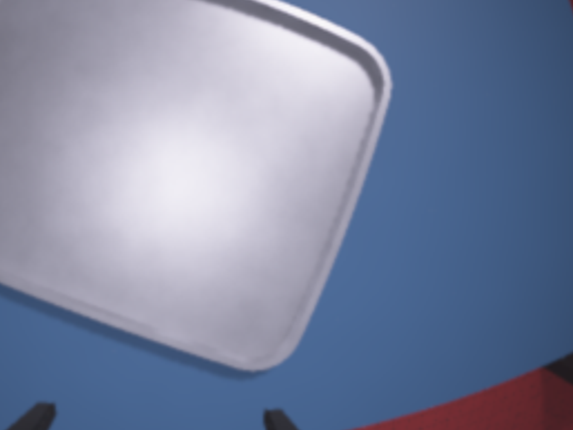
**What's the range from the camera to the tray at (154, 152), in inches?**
9.4 in.

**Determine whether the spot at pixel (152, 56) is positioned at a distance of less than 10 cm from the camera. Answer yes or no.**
No.

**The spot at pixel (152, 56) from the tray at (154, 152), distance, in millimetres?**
69 mm.

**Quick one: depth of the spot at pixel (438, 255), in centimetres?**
29.9 cm.

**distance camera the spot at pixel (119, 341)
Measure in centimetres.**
24.1 cm.

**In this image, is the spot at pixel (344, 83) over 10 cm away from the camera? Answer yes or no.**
Yes.

